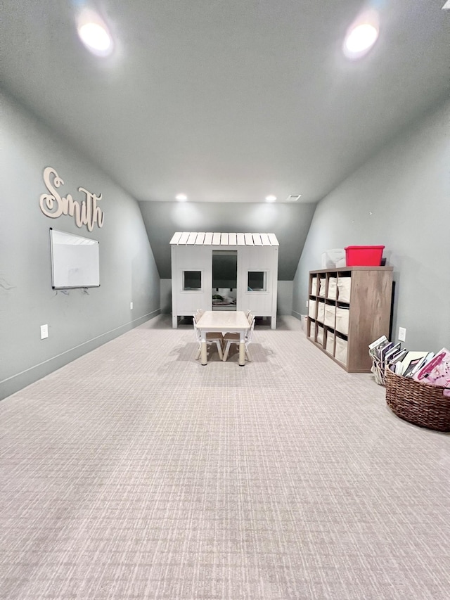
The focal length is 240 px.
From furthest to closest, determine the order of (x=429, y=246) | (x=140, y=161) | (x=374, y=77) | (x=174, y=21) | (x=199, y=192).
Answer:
(x=199, y=192), (x=140, y=161), (x=429, y=246), (x=374, y=77), (x=174, y=21)

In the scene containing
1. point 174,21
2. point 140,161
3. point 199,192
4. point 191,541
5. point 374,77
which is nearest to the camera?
point 191,541

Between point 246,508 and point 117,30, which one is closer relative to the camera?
point 246,508

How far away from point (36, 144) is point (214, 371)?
11.5ft

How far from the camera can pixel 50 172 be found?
3051 millimetres

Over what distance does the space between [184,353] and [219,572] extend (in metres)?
3.09

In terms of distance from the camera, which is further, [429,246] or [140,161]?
[140,161]

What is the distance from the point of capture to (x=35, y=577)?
3.28ft

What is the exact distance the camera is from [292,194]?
18.0ft

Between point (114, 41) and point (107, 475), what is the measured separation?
3169mm

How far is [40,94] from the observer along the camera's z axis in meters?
2.53

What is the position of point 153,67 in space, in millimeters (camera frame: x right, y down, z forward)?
(-638, -2075, 2176)

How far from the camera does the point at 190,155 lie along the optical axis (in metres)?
3.79

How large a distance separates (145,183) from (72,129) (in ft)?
6.17

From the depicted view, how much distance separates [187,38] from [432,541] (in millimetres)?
3511

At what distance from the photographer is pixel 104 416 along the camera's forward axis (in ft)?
7.11

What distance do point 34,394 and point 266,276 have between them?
502 centimetres

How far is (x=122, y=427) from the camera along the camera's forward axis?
2014 mm

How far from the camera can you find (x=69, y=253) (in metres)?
3.42

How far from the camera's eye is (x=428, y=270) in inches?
105

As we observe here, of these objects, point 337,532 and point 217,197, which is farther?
point 217,197

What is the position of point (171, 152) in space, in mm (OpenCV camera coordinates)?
(-817, -2243, 3695)

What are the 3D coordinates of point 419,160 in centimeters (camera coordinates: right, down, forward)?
(224, -160, 280)
